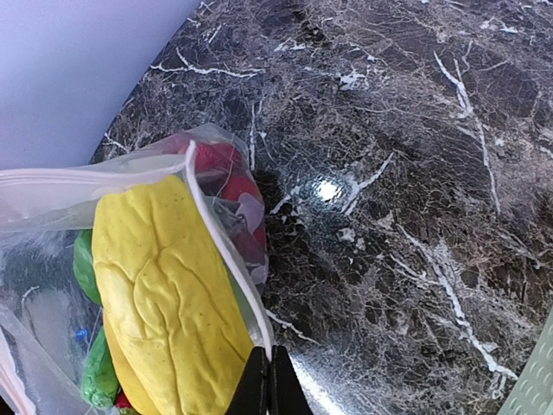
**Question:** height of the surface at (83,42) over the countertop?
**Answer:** 13.2 cm

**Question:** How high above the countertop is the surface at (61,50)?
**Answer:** 16.0 cm

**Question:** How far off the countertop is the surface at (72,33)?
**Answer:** 16.1 cm

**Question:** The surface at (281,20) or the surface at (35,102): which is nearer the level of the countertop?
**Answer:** The surface at (281,20)

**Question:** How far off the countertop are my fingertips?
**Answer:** 15.7 cm

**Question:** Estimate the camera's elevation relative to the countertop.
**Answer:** 24.8 cm

